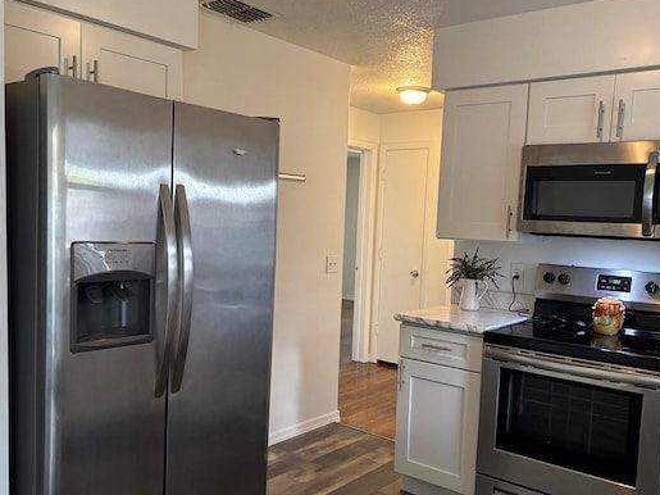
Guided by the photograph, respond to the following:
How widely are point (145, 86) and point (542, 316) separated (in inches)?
86.3

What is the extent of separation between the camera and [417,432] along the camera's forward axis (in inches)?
118

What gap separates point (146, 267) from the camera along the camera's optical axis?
1987mm

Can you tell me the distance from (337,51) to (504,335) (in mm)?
2026

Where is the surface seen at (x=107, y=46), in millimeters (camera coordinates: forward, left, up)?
(2467, 887, 797)

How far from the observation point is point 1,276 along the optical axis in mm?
1708

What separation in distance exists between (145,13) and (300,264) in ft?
5.72

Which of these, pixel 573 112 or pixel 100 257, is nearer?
pixel 100 257

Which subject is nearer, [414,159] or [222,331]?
[222,331]

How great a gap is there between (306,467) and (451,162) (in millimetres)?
1866

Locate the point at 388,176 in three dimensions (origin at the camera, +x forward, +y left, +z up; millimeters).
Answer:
(5654, -546, 656)

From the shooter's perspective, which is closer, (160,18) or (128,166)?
(128,166)

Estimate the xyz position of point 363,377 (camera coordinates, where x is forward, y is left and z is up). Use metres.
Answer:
(5.29, -0.29, -1.14)

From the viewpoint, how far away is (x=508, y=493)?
105 inches

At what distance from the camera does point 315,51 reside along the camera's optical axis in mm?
3763

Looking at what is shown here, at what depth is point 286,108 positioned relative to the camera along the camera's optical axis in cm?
362

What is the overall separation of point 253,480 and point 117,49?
182 cm

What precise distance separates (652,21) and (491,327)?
1.49 m

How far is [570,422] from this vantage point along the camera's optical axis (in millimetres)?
2516

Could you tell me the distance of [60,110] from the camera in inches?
69.3

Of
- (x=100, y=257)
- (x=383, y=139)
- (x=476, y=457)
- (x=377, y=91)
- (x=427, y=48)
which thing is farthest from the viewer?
(x=383, y=139)

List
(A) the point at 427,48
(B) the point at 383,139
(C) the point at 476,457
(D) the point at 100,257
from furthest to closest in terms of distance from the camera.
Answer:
(B) the point at 383,139 > (A) the point at 427,48 > (C) the point at 476,457 > (D) the point at 100,257

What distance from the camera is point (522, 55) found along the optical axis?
9.80 ft
